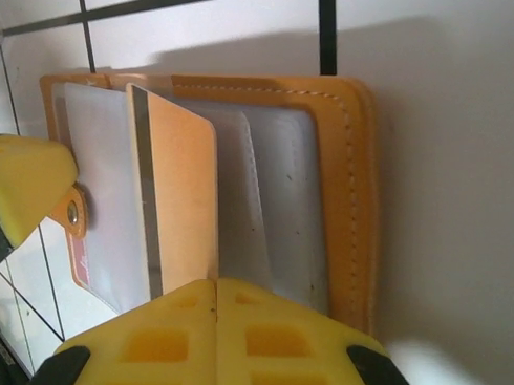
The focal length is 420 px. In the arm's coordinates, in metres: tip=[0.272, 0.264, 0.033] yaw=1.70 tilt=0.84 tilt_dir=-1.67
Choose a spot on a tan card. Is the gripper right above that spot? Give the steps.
Tan card: pixel (181, 198)
Spot straight below the gripper: (263, 273)
Error right in the image ≈ -0.021 m
Error up in the image ≈ 0.017 m
Image right, in the arm's axes = (cos(yaw), sin(yaw)) = (cos(1.70), sin(1.70)) = (-0.129, 0.992)
Image up, in the arm's axes = (-sin(yaw), cos(yaw)) = (-0.992, -0.129)
Move = error right × image right + error up × image up = -0.021 × (-0.129, 0.992) + 0.017 × (-0.992, -0.129) = (-0.014, -0.023) m
Goal = tip + move = (0.272, 0.264) + (-0.014, -0.023) = (0.258, 0.241) m
Length of the move = √((-0.014)² + (-0.023)²) = 0.027 m
Lined up (within 0.02 m)? 0.027 ≥ 0.02, so no
